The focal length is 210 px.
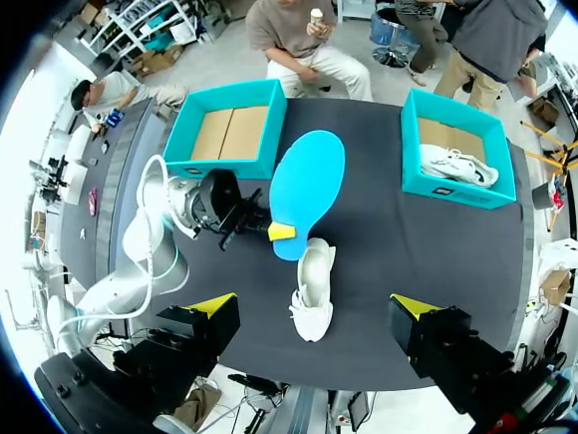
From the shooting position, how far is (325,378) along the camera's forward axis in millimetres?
509

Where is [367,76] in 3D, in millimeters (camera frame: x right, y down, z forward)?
(457, -889, 1028)

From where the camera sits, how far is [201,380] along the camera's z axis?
4.325 ft

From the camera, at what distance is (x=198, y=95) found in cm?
63.9

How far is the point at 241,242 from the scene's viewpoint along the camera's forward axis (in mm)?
636

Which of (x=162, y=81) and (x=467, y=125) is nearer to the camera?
(x=467, y=125)

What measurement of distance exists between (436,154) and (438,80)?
5.991 feet

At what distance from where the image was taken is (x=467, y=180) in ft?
1.434

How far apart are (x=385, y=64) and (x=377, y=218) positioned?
1955 mm

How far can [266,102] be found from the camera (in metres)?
0.678

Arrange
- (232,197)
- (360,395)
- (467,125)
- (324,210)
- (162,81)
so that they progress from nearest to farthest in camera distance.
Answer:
(324,210), (232,197), (467,125), (360,395), (162,81)

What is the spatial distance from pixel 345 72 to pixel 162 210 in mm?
1219

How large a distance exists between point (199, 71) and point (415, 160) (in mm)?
2731

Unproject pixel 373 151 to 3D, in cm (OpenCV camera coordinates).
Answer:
(25.7, -20.7, 59.1)

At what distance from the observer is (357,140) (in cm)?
60.8

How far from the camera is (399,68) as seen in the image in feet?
4.874

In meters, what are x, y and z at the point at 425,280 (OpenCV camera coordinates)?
(0.393, 0.188, 0.498)

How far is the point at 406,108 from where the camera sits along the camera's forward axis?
524mm

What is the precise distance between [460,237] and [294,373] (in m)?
0.685

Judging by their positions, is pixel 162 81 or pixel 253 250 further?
pixel 162 81

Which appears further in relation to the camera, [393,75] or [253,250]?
[393,75]

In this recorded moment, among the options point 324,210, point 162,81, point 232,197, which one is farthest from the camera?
point 162,81

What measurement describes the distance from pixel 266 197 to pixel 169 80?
2.905 m
